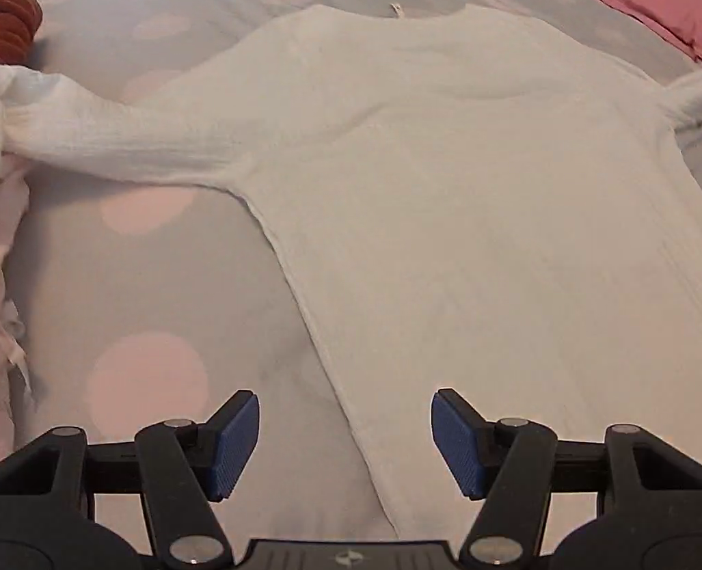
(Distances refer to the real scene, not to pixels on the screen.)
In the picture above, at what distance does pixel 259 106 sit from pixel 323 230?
0.152 metres

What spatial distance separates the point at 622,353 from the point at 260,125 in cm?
32.5

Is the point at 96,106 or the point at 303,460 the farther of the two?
the point at 96,106

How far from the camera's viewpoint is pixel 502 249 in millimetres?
350

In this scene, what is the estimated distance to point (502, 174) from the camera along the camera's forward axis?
15.85 inches

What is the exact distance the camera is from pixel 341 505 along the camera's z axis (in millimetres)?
241

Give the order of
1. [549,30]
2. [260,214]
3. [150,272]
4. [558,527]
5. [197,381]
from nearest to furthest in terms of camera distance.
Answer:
[558,527] < [197,381] < [150,272] < [260,214] < [549,30]

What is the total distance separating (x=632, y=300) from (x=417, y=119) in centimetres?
24.0

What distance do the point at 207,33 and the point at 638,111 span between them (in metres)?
0.508

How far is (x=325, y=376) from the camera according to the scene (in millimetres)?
283

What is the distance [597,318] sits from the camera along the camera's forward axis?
0.320m

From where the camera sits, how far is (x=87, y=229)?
0.324 meters

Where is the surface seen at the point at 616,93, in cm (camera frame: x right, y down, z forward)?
(32.2, -23.1, 52.7)

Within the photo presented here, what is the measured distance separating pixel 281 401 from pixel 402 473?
0.247 ft

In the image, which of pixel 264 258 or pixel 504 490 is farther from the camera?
pixel 264 258

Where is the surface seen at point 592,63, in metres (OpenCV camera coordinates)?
(0.314, -0.287, 0.565)

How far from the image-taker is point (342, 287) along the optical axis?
12.50 inches

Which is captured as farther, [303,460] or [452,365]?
[452,365]

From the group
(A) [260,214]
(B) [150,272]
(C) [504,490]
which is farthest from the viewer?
(A) [260,214]

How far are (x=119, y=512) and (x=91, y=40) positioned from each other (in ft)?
1.718

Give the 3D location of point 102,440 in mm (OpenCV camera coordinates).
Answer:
(-134, 85, 245)

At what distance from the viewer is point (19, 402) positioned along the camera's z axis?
0.248 m

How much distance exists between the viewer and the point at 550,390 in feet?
0.932
